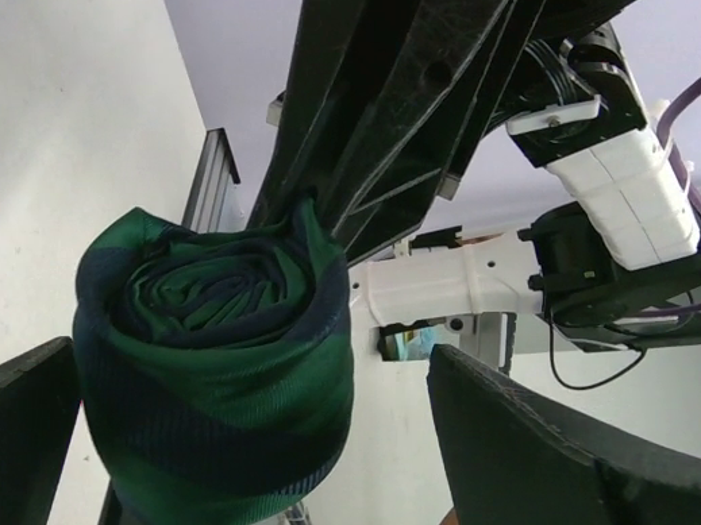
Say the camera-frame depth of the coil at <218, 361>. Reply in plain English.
The coil at <218, 361> appears at a camera distance of 0.102 metres.
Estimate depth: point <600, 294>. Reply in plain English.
In this image, the depth of point <600, 294> is roughly 0.476 metres.
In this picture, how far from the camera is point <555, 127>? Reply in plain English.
Measured from the camera, point <555, 127> is 0.302 metres away.
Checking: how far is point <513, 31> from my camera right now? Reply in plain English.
The estimated depth of point <513, 31> from the camera is 0.195 metres.
